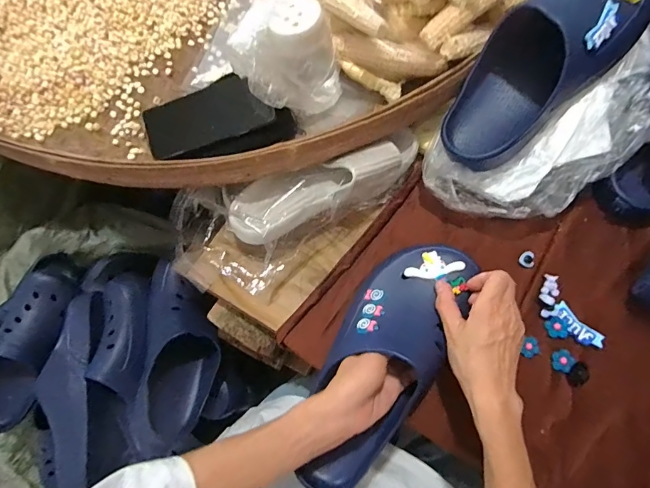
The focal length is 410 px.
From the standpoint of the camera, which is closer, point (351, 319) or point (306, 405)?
point (306, 405)

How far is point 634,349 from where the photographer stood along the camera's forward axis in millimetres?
485

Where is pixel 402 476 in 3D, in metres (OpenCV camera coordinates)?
(0.104, 0.312, 0.550)

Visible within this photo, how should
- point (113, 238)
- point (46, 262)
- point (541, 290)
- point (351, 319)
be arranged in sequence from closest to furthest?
1. point (351, 319)
2. point (541, 290)
3. point (46, 262)
4. point (113, 238)

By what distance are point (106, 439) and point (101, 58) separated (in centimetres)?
57.8

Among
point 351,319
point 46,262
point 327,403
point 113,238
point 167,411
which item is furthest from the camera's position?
point 113,238

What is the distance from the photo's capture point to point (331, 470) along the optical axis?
43.1cm

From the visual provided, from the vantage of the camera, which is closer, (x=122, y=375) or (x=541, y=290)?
(x=541, y=290)

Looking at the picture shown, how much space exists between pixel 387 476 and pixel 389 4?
1.967 feet

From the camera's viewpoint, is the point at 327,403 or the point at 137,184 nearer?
the point at 327,403

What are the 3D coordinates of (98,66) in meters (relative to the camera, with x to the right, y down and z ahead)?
(-0.337, -0.263, 0.608)

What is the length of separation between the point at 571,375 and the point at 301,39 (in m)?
0.493

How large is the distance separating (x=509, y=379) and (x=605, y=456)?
0.603ft

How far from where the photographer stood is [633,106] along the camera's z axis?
0.492m

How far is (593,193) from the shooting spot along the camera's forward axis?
1.777 feet

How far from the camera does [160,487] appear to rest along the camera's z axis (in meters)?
0.369

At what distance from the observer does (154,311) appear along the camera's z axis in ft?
2.083

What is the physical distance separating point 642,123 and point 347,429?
1.609 ft

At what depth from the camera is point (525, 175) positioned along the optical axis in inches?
19.56

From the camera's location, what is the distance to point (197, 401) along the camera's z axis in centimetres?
63.0

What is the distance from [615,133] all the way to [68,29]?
0.787 metres

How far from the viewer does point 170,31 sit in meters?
0.627

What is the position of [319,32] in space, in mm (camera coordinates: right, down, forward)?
(-6, -245, 475)
